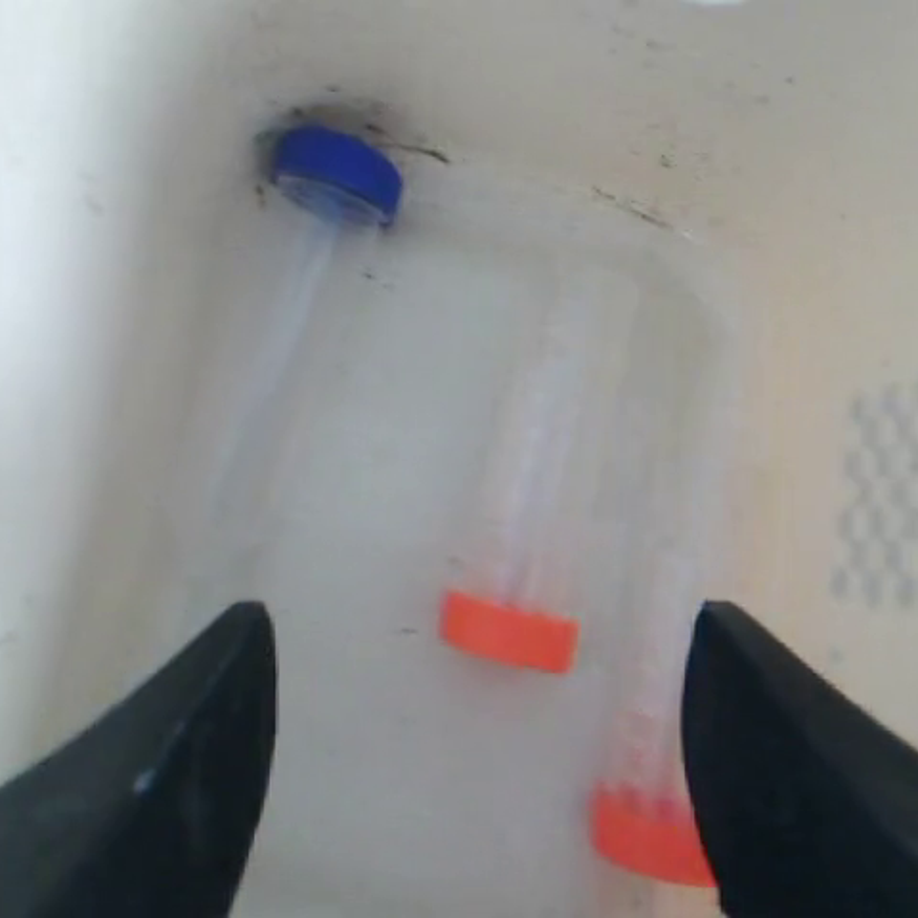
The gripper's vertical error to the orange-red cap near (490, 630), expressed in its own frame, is 7 cm down.
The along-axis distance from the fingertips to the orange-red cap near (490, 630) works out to 11 cm.
